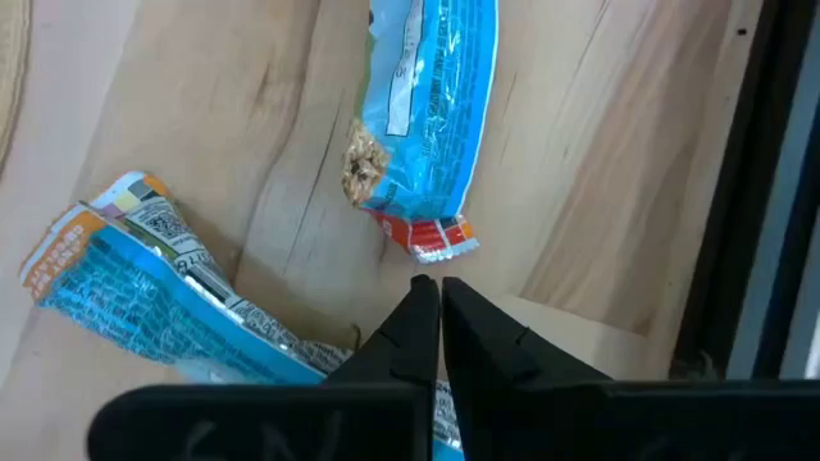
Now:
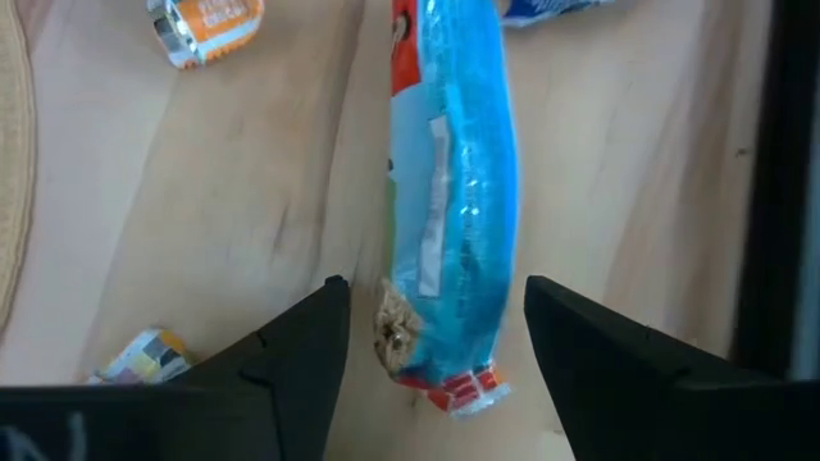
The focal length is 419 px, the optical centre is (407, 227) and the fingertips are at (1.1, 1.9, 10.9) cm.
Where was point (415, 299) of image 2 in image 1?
[384, 138]
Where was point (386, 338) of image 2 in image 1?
[352, 174]
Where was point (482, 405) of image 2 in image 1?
[447, 255]
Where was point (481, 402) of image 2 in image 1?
[446, 252]
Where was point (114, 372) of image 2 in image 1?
[100, 205]
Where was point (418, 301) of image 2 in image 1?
[386, 139]
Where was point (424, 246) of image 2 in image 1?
[395, 84]
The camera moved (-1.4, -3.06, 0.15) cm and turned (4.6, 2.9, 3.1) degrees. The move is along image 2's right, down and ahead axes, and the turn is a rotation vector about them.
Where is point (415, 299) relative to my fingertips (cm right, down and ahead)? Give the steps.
Same point in image 1: (384, 138)
Lens distortion: small
With the camera's turn undone = (384, 138) rotated by (-4.6, -2.9, -3.1) degrees = (359, 174)
Shift in y = 174 - 299 = -125 px
Pixels from centre = 174 - 227 = -53 px
Depth = (focal length * move down - pixels from centre * move ahead) / shift = (419 * (-3.06) - (-53) * 0.15) / (-125) = (-1282.14 - (-7.95)) / (-125) = -1274.19 / (-125) = 10.2 cm
Right of the camera = (x - centre x) * depth / focal length = (415 - 407) * 10.2 / 419 = 0.2 cm
Down from the camera = (y - centre y) * depth / focal length = (299 - 227) * 10.2 / 419 = 1.8 cm
From the fingertips = (right, down, depth) - fingertips = (0.2, 1.8, 10.2) - (1.1, 1.9, 10.9) = (-0.9, -0.1, -0.7) cm
Between the fingers? yes
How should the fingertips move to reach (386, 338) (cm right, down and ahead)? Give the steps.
Same point in image 1: (352, 174)
Lens distortion: small
With the camera's turn undone = (352, 174) rotated by (-4.6, -2.9, -3.1) degrees = (329, 211)
Shift in y = 211 - 338 = -127 px
Pixels from centre = 211 - 227 = -16 px
Depth = (focal length * move down - pixels from centre * move ahead) / shift = (419 * (-3.06) - (-16) * 0.15) / (-127) = (-1282.14 - (-2.4)) / (-127) = -1279.74 / (-127) = 10.1 cm
Right of the camera = (x - centre x) * depth / focal length = (386 - 407) * 10.1 / 419 = -0.5 cm
Down from the camera = (y - centre y) * depth / focal length = (338 - 227) * 10.1 / 419 = 2.7 cm
From the fingertips = (right, down, depth) - fingertips = (-0.5, 2.7, 10.1) - (1.1, 1.9, 10.9) = (-1.6, 0.8, -0.8) cm
Between the fingers? yes
